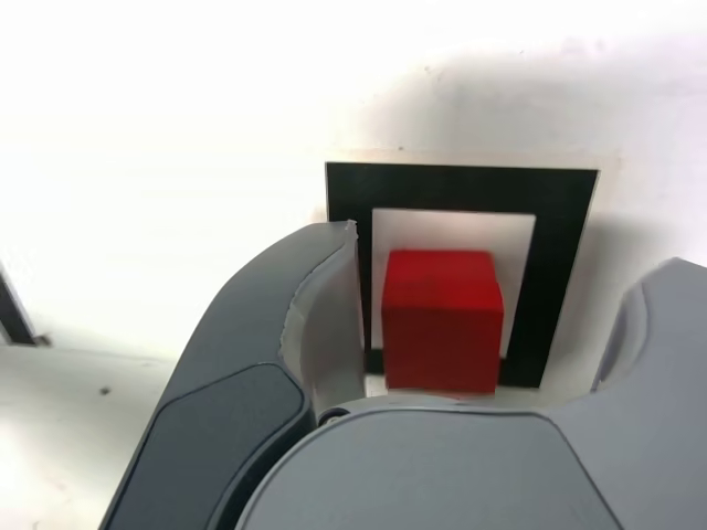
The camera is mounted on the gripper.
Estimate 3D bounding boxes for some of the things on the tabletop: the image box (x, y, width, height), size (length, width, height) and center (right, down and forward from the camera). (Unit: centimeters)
1. red cube: [382, 251, 122, 142], [4.0, 4.0, 3.7], [3.3, 1.9, 16.7] cm

